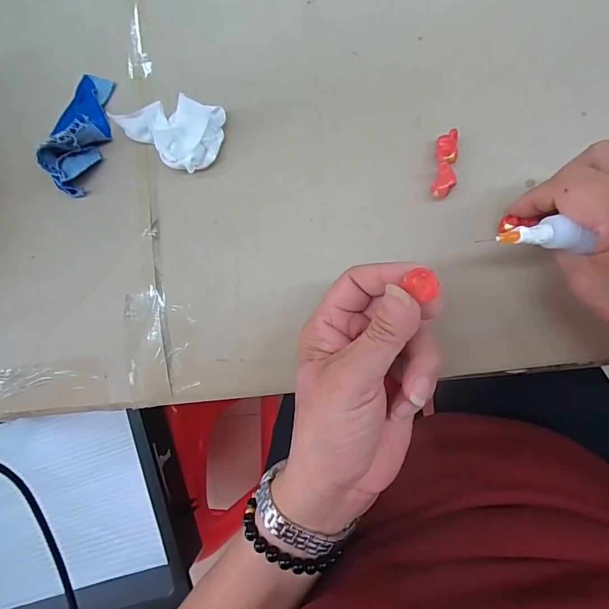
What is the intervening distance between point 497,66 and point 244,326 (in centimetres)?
24.0

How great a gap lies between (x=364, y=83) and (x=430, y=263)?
13.2 centimetres

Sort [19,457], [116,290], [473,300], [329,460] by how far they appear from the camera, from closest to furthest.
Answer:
[329,460] → [473,300] → [116,290] → [19,457]

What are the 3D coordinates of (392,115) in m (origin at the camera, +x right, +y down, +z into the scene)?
(0.060, -0.128, 0.265)

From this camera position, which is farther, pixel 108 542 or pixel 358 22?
pixel 108 542

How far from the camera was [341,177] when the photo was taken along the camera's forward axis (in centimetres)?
26.6

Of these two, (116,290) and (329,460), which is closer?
(329,460)

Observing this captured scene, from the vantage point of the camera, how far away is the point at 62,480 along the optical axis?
0.541m

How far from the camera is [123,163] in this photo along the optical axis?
29.9 centimetres

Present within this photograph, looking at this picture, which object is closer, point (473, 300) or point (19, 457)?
point (473, 300)

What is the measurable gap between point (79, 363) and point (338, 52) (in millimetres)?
292

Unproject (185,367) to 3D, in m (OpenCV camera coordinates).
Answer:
(-0.086, 0.046, 0.284)

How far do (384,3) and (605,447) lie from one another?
43.5cm

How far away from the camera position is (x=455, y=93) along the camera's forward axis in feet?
0.855

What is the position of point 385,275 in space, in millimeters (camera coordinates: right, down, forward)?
(43, -15, 207)

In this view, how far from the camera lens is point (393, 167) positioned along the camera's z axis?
26.1 centimetres

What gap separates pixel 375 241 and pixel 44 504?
55.8 cm

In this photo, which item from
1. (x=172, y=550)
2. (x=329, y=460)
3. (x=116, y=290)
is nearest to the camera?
(x=329, y=460)

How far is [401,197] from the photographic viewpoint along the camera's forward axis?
0.258 m

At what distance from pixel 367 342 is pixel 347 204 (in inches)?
4.40

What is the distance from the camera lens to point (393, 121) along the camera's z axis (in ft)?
0.869

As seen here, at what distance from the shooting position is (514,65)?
0.834 ft

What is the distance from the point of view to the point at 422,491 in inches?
10.04
